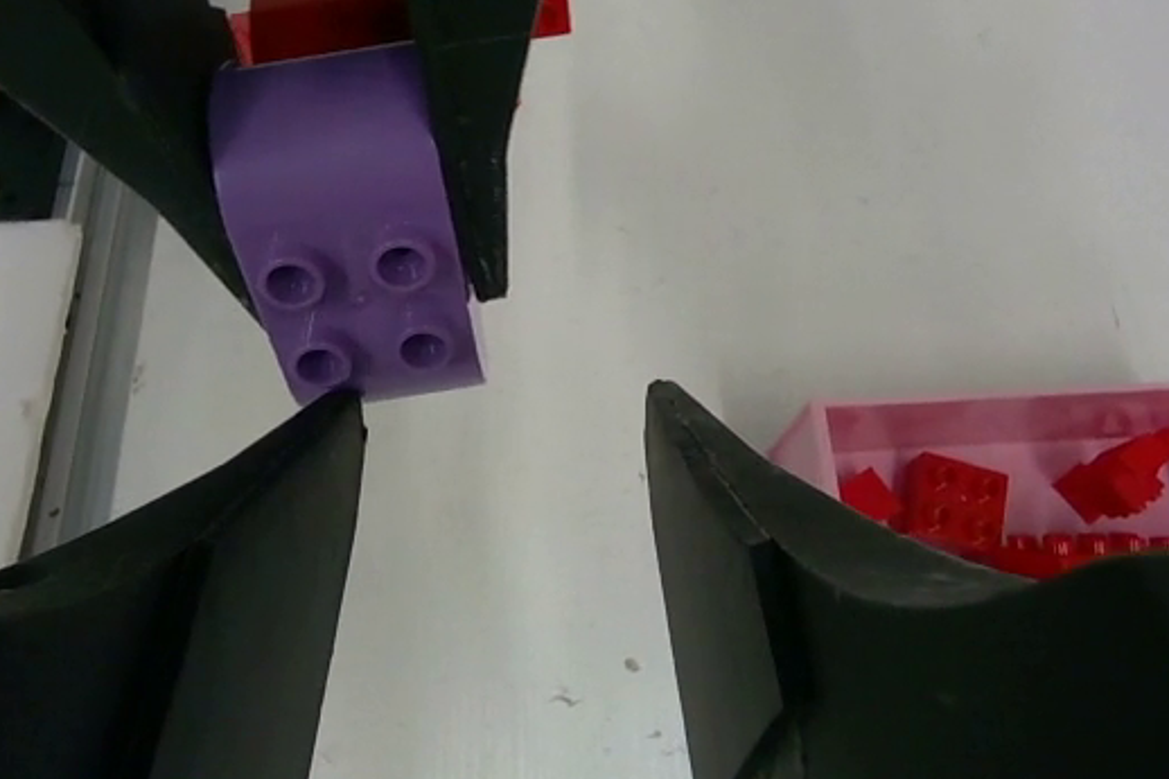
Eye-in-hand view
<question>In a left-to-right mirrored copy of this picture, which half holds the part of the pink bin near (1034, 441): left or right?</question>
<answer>Left.</answer>
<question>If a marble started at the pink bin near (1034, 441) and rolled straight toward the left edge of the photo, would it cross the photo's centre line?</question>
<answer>Yes.</answer>
